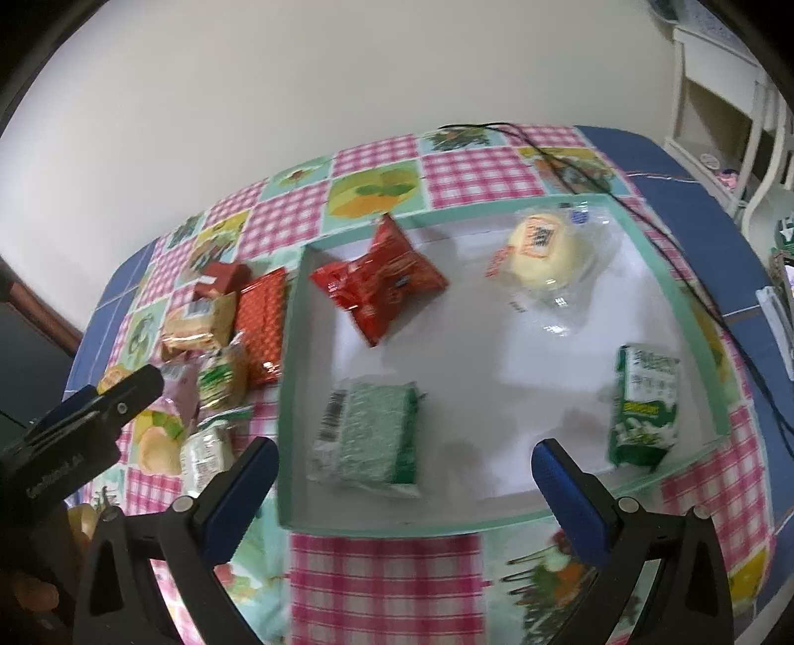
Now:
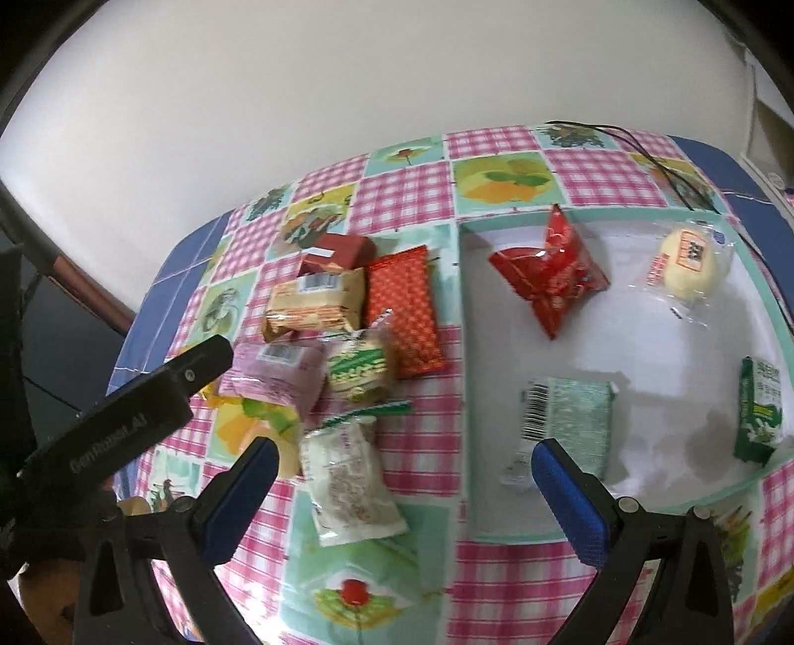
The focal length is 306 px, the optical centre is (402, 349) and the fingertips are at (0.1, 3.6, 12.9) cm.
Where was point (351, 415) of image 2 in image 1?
[212, 420]
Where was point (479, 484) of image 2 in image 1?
[286, 480]
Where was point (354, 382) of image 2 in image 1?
[211, 392]
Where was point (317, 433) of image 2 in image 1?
[193, 436]
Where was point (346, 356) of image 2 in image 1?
[209, 371]
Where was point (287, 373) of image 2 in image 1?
[171, 387]
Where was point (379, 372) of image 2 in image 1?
[227, 383]
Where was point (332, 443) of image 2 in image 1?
[199, 444]
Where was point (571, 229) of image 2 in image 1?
[392, 237]
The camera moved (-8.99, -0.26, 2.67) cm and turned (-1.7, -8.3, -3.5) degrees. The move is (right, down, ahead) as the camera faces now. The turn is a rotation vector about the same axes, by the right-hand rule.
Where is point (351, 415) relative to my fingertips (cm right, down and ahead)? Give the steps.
In image 1: (212, 420)
Lens distortion: too large to triangulate
Estimated depth ≈ 20.2 cm
Right of the camera ≈ -3.5 cm
Down from the camera ≈ 4.5 cm
From the fingertips = (right, down, depth) - fingertips = (-3.5, 4.5, 20.2) - (0.1, 3.6, 12.9) = (-3.6, 0.9, 7.3) cm
Between the fingers? no
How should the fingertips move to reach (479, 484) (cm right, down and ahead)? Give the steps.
In image 1: (286, 480)
Lens distortion: too large to triangulate
Estimated depth ≈ 16.8 cm
Right of the camera ≈ 4.6 cm
Down from the camera ≈ 8.2 cm
From the fingertips = (right, down, depth) - fingertips = (4.6, 8.2, 16.8) - (0.1, 3.6, 12.9) = (4.5, 4.6, 3.9) cm
Between the fingers? no
